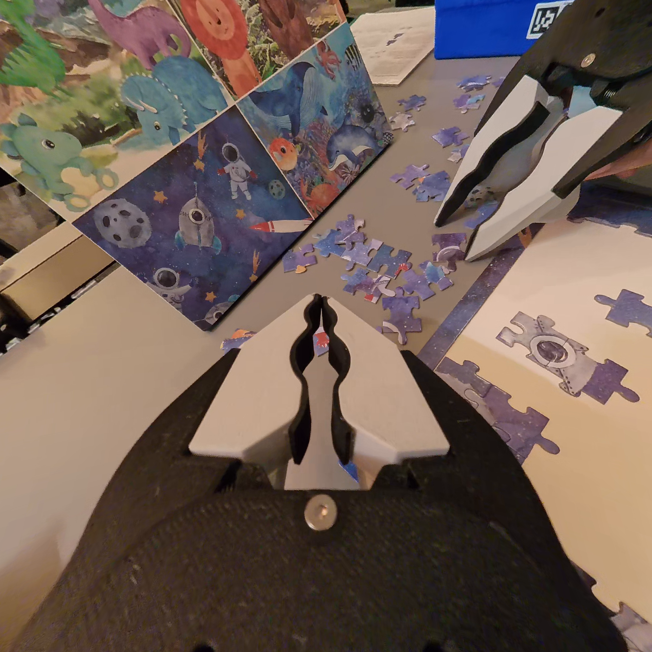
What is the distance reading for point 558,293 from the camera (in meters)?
0.19

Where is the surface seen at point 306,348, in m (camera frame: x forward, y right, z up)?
(0.103, -0.007, -0.009)

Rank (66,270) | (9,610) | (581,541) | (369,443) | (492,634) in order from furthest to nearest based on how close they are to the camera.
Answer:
(66,270) > (9,610) > (581,541) > (369,443) > (492,634)

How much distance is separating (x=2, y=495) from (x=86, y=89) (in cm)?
28.6

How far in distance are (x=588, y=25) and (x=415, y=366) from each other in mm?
219

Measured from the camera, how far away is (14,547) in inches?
7.06

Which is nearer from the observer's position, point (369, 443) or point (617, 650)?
point (617, 650)

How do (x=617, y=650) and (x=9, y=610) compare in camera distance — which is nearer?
(x=617, y=650)

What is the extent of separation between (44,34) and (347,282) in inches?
9.20

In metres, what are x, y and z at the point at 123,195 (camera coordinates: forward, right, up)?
(0.186, -0.138, 0.089)

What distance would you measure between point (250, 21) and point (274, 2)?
3.0 cm

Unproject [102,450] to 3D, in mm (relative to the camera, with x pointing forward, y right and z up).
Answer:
(202, -165, -92)

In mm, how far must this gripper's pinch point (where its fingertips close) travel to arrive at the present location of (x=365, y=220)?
150

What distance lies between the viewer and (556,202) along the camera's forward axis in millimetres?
168

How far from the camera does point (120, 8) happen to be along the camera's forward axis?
172 mm

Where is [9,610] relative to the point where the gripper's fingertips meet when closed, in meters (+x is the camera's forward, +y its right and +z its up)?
(0.009, -0.187, -0.183)

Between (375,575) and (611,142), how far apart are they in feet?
0.71

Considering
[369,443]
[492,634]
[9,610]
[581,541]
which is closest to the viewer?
[492,634]

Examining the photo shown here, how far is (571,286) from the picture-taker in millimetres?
191

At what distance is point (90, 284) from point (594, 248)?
47.8 cm

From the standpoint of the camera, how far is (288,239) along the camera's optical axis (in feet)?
0.86

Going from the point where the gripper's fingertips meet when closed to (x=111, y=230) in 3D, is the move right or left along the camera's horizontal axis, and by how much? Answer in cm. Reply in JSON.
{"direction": "left", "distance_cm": 14.5}

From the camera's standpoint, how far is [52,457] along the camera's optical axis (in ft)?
0.68

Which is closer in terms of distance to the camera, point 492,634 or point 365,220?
point 492,634

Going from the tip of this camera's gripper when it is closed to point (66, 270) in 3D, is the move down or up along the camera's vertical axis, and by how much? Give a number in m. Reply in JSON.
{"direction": "up", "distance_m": 0.052}

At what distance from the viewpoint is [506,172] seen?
22.1cm

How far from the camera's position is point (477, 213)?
0.24m
